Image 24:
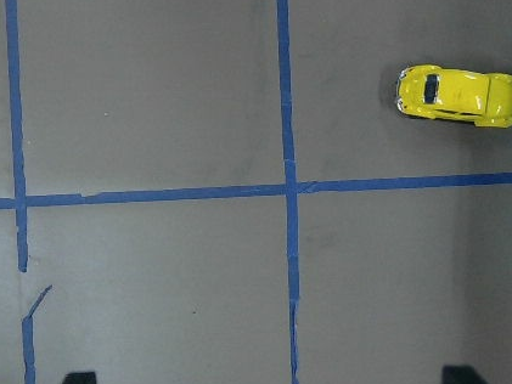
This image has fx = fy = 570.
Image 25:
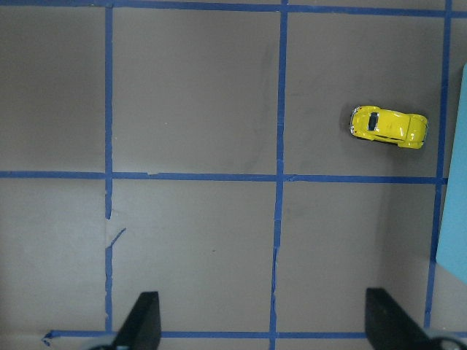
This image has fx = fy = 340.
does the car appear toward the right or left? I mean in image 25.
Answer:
Right.
